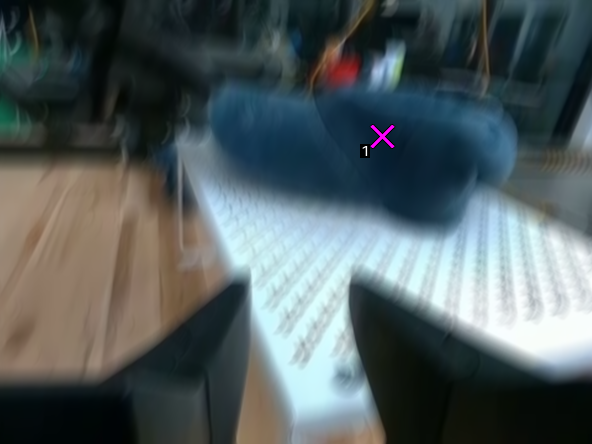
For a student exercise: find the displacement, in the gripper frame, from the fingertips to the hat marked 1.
5.9 centimetres right, 2.0 centimetres up, 14.6 centimetres forward.
